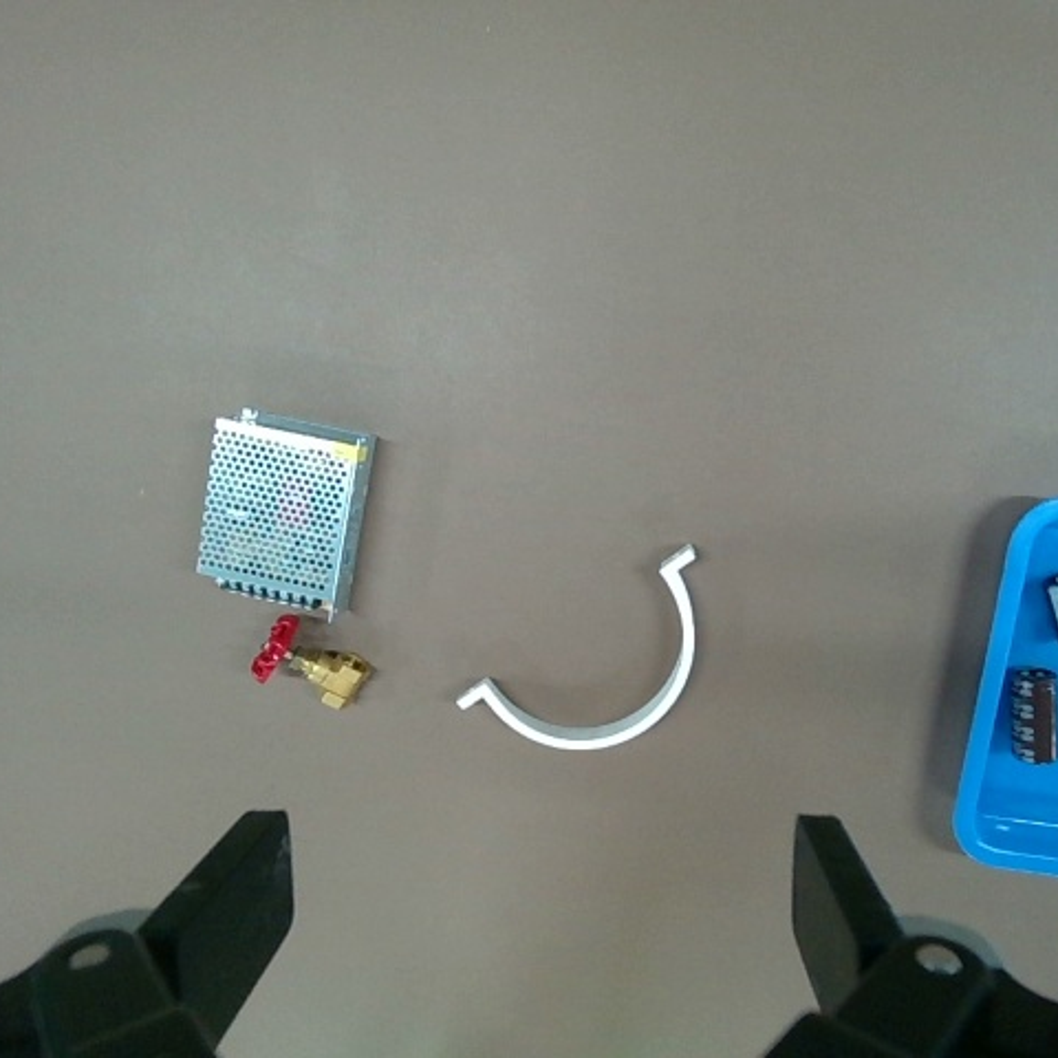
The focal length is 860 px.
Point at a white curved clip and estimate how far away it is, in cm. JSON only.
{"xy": [556, 737], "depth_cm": 60.9}
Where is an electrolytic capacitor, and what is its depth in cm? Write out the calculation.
Position in the image: (1032, 684)
Endpoints: (1033, 668), (1033, 763)
Size in pixels = 763 - 668 = 95 px
Actual size ≈ 6.6 cm
Depth = focal length × actual size / size in pixels = 860 × 6.6 / 95 = 59.7 cm
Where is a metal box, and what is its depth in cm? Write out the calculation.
Position in the image: (287, 479)
Endpoints: (267, 599), (297, 421)
Size in pixels = √((297 - 267)² + (599 - 421)²) = 181 px
Actual size ≈ 12.4 cm
Depth = focal length × actual size / size in pixels = 860 × 12.4 / 181 = 58.9 cm
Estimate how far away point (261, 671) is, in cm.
59.2
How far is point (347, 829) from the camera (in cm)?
65.0
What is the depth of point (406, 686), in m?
0.630
